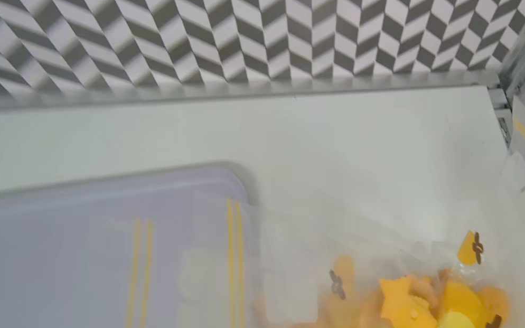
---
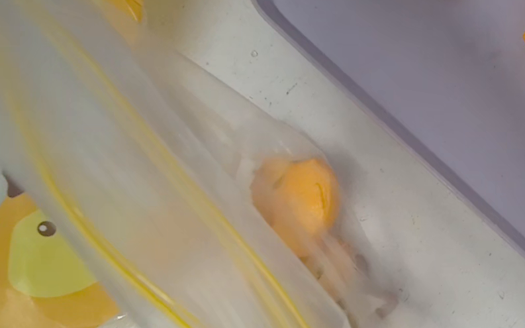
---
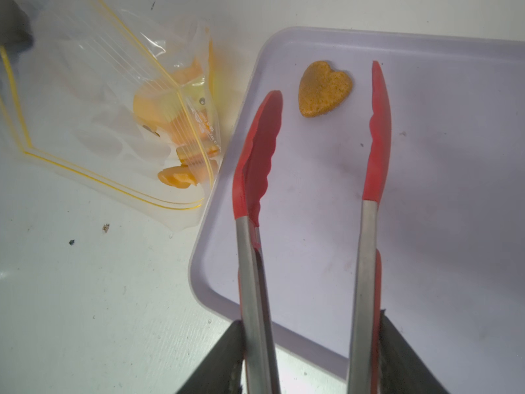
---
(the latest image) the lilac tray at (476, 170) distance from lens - 158 mm
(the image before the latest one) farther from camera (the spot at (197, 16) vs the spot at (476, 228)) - The spot at (197, 16)
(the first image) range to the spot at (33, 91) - 440 mm
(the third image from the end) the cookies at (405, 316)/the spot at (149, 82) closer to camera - The cookies at (405, 316)
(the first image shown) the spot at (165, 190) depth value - 376 mm
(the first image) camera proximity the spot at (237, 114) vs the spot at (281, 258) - The spot at (281, 258)
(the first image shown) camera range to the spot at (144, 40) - 395 mm
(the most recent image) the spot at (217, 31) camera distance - 285 mm
